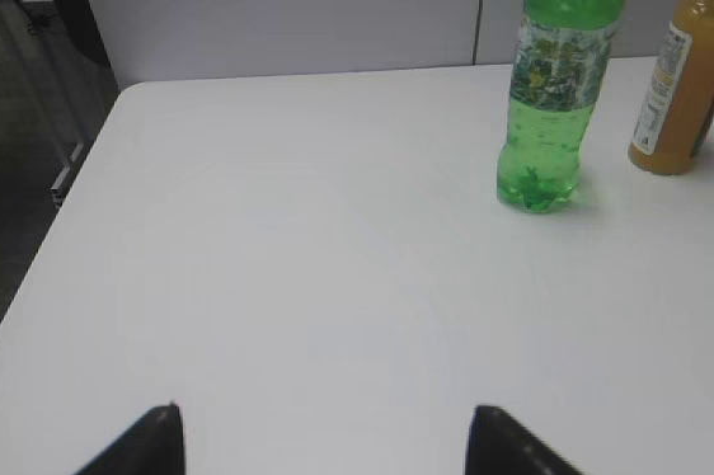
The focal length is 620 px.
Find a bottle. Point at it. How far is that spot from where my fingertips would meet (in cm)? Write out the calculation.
Where the fingertips would meet: pixel (322, 455), depth ~ 12.0 cm
Bottle: pixel (565, 34), depth ~ 36.5 cm
Ahead = object depth - fingertip depth = 36.5 - 12.0 = 24.5 cm
Right of the fingertips ~ 14.5 cm
Down from the fingertips ~ -17.9 cm
Total distance = sqrt(ahead**2 + right**2 + down**2) = sqrt(24.5**2 + 14.5**2 + (-17.9)**2) = 33.6 cm
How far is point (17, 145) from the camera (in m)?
1.79
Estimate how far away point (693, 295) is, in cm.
40.6
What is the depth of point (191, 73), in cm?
62.9
